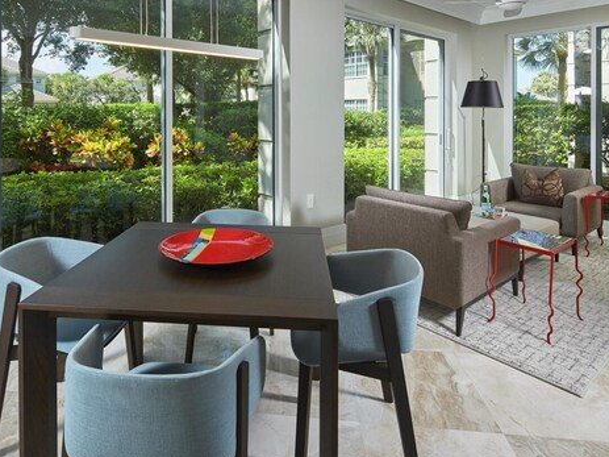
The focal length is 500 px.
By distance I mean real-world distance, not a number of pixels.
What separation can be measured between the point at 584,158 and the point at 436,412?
5242mm

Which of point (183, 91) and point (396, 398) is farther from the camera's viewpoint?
point (183, 91)

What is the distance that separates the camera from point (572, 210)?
5.11 metres

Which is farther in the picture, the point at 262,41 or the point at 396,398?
the point at 262,41

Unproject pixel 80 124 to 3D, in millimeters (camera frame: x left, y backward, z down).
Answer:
(1539, -3341, -715)

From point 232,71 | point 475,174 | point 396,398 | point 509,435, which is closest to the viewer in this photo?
point 396,398

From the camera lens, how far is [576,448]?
207 cm

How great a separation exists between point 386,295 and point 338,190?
137 inches

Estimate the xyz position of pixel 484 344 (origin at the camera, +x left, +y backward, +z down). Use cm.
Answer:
(-104, -303, 67)

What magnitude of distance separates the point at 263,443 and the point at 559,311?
2.46 metres

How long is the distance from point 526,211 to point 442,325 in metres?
2.79

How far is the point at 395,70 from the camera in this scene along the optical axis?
6004mm

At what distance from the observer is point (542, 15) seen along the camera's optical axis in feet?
21.2

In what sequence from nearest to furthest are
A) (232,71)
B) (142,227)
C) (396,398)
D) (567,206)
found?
1. (396,398)
2. (142,227)
3. (232,71)
4. (567,206)

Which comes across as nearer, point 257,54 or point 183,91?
point 257,54

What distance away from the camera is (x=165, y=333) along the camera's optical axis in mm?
3060

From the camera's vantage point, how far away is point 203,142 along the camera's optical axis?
4.06 meters

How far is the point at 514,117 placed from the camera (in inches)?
272

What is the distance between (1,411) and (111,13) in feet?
8.70

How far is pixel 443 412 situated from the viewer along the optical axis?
2301mm

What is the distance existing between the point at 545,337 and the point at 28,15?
12.3 feet

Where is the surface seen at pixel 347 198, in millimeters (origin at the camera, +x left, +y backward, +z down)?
(-454, -5431, -325)

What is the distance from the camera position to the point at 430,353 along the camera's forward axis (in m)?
2.91
